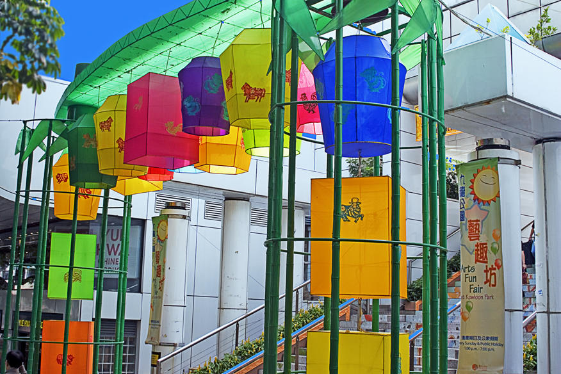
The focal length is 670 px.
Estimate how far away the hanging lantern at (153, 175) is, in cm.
657.4
